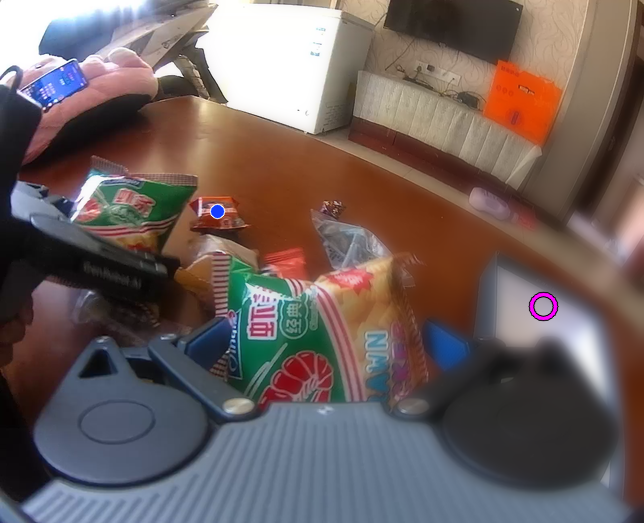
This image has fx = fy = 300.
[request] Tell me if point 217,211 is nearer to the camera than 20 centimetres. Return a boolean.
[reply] False
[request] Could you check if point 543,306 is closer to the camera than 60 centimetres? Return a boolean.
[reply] True
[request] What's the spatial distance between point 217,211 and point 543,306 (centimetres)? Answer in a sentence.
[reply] The segment joining point 217,211 and point 543,306 has a length of 36.6 centimetres.
